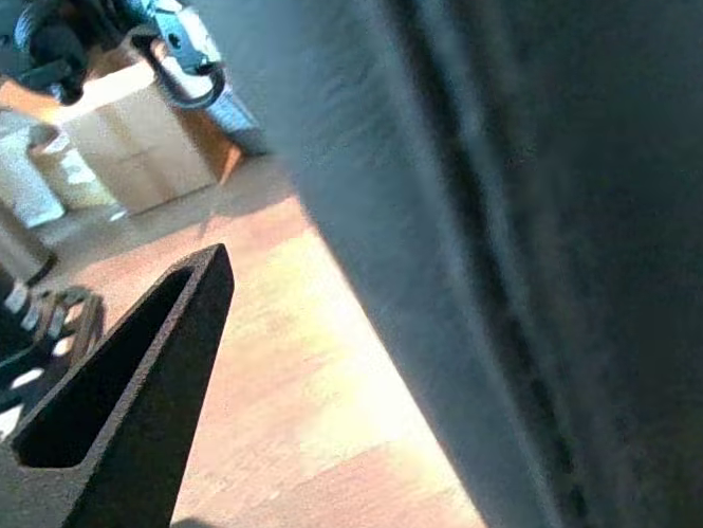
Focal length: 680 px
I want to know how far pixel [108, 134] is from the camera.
2.05 m.
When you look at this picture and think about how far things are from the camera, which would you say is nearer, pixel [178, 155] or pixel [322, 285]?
Pixel [322, 285].
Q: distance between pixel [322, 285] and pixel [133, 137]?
0.96 m.
